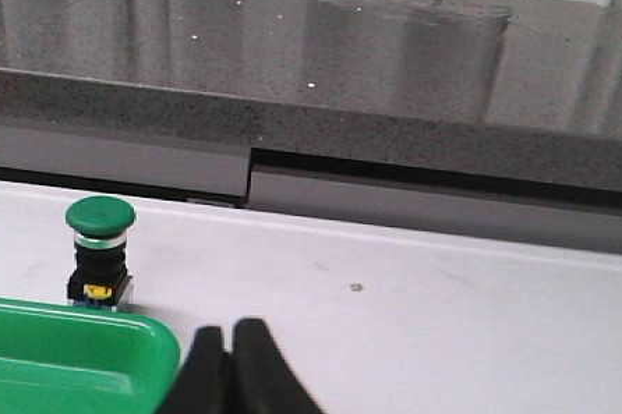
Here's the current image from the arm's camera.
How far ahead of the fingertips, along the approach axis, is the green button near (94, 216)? 25.0 cm in the pointing direction.
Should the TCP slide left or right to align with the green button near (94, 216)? left
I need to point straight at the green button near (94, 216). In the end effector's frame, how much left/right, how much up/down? Go 7.6 cm to the left and 7.7 cm down.
